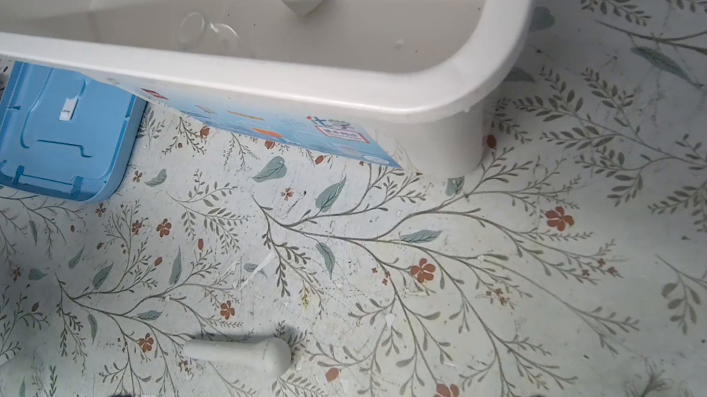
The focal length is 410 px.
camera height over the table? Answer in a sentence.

The camera is 28.8 cm above the table.

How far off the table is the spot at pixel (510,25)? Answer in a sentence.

Measured up from the table, the spot at pixel (510,25) is at 16.7 cm.

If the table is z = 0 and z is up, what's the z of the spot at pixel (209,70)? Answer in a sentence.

Measured up from the table, the spot at pixel (209,70) is at 17.2 cm.

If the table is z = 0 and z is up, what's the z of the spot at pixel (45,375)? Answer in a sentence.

Measured up from the table, the spot at pixel (45,375) is at 0.0 cm.

